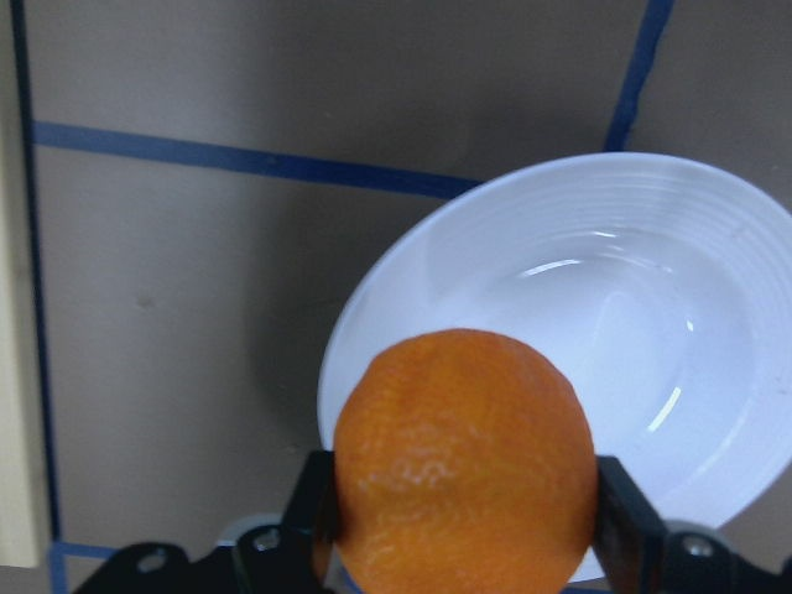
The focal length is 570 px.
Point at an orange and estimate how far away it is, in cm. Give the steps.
Pixel: (465, 463)
Opposite edges: (335, 461), (594, 461)
Span in pixels = 594 - 335 = 259 px
True span ~ 6.5 cm
Distance from the camera = focal length * true span / span in pixels = 570 * 6.5 / 259 = 14.3 cm
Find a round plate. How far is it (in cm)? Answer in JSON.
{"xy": [636, 266], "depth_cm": 25.3}
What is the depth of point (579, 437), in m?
0.15
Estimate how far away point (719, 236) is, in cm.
23.3
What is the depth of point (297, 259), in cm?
26.4
